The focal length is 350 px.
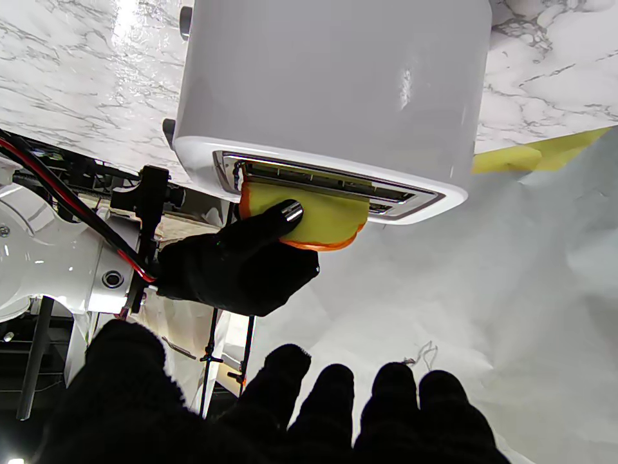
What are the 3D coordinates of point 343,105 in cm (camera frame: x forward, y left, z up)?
(22.8, -2.2, 8.0)

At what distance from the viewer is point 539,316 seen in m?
0.707

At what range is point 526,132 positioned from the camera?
0.468 m

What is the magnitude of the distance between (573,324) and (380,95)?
0.675 meters

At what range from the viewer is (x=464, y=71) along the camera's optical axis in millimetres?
253

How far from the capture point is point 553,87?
14.80 inches

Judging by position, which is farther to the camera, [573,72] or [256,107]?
[573,72]

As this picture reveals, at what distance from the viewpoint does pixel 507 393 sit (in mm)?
695

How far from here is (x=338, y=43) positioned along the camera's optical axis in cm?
23.0

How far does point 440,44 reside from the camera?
0.816 ft

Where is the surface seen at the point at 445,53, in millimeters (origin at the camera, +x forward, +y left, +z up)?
(249, -94, 123)

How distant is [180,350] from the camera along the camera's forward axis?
5.432 ft

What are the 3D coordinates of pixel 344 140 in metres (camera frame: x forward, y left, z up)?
(0.227, -0.023, 0.058)

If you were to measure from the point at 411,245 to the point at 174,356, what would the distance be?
1.335 metres

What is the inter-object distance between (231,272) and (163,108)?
39.8 cm

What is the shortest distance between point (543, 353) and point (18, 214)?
82.4 centimetres

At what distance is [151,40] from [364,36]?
279mm

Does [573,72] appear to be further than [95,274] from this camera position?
Yes

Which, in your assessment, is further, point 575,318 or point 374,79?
point 575,318

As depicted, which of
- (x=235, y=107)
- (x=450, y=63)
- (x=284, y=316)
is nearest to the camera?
(x=235, y=107)

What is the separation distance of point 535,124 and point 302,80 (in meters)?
0.367

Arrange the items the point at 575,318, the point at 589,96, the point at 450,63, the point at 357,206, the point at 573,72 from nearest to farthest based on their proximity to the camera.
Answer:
the point at 450,63, the point at 357,206, the point at 573,72, the point at 589,96, the point at 575,318

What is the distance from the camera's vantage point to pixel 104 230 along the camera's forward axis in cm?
23.3
